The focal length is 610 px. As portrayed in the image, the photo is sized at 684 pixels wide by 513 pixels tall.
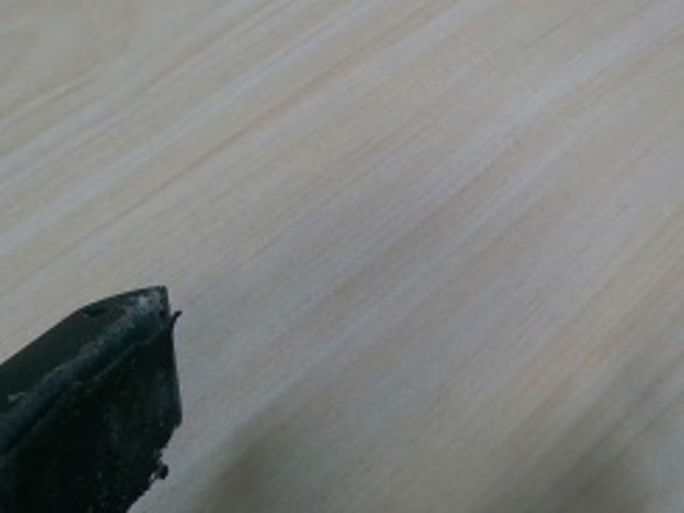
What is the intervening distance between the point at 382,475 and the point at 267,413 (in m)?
0.025

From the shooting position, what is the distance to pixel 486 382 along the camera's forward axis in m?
0.121

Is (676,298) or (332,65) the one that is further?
(332,65)

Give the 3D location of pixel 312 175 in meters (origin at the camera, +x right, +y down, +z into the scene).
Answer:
(-0.006, -0.019, 0.146)

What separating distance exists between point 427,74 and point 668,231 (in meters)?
0.072

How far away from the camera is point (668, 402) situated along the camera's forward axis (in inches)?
4.61

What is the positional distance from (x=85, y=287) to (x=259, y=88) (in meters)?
0.063

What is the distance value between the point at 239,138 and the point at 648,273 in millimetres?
101

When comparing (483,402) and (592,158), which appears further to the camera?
(592,158)

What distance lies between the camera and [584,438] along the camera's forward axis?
115 mm

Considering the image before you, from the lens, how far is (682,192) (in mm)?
139

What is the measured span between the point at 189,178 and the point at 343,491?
0.259ft

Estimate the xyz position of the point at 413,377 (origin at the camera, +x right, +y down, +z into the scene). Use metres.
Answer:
(0.015, 0.025, 0.123)

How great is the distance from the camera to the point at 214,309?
13.2cm

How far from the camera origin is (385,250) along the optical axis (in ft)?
0.446

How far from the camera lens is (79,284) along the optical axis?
136 millimetres

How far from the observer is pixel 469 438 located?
0.117 m

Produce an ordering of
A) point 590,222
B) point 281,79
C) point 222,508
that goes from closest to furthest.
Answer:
point 222,508 → point 590,222 → point 281,79

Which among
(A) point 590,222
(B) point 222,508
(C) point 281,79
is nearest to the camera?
(B) point 222,508

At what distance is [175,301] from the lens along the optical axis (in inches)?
5.24

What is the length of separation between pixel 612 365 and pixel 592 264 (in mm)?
24

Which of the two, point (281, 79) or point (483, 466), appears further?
point (281, 79)

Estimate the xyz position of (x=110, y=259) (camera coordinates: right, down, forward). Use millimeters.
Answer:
(-49, 1, 138)
